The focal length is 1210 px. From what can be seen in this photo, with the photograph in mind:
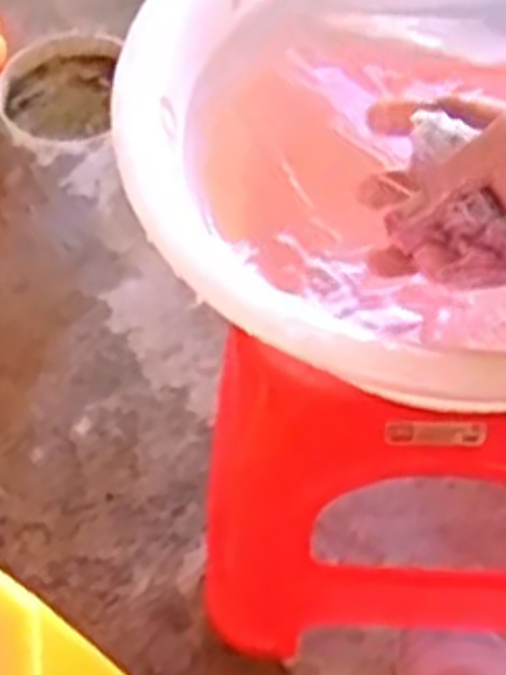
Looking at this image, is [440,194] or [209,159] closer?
[440,194]

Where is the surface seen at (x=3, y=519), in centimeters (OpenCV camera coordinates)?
(-20.5, 15.0, 100.2)

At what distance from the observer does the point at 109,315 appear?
1.117m

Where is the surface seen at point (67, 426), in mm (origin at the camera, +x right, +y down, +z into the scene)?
(-159, 77, 1048)

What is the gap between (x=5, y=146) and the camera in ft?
4.058

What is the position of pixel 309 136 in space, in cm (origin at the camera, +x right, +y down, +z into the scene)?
(3.4, -11.9, 72.6)

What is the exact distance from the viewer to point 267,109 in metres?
0.733

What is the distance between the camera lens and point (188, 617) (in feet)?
3.083

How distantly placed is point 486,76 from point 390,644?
424 millimetres

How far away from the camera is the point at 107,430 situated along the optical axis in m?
1.044

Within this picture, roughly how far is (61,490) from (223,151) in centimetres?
41.4

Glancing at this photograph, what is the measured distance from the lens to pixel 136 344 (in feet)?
3.615

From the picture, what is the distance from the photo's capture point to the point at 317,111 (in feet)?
2.425

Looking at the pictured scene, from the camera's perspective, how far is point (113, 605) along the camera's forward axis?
950mm

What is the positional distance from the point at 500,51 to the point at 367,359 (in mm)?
328

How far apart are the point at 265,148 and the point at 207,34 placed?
0.074m

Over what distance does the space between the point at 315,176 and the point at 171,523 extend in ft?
1.281

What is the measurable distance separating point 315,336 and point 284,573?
33.3 centimetres

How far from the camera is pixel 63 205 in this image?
118.9cm
